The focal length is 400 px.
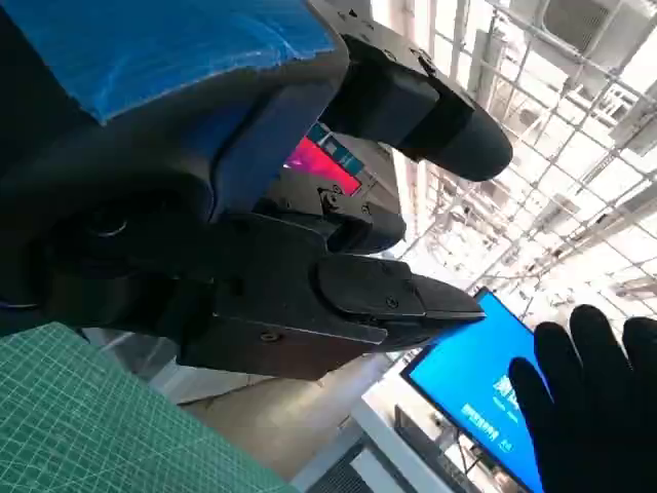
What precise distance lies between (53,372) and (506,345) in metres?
1.003

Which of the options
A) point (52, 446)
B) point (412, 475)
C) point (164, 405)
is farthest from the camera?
point (412, 475)

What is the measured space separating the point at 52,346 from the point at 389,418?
0.790m

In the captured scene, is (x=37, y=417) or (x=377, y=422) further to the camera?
(x=377, y=422)

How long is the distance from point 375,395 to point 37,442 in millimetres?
873

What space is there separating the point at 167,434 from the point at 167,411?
3.6cm

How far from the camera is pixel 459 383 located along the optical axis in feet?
3.383

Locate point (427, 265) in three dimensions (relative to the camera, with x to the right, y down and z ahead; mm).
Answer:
(1258, 205, 5047)

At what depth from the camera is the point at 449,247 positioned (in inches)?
198.06

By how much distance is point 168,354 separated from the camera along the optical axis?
59.69 inches

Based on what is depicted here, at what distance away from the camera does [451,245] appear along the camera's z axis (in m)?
5.033

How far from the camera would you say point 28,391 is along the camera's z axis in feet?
1.017

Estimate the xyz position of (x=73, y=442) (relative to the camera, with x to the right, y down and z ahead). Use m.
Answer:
(-0.196, 0.149, 0.307)

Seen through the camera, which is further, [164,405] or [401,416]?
[401,416]

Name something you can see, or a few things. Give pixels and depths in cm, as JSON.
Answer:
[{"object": "mat", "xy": [72, 412], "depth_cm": 33.0}]

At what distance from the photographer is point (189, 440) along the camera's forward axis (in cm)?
42.5

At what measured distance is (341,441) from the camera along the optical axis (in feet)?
3.397

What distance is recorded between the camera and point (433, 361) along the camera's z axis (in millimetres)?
1036
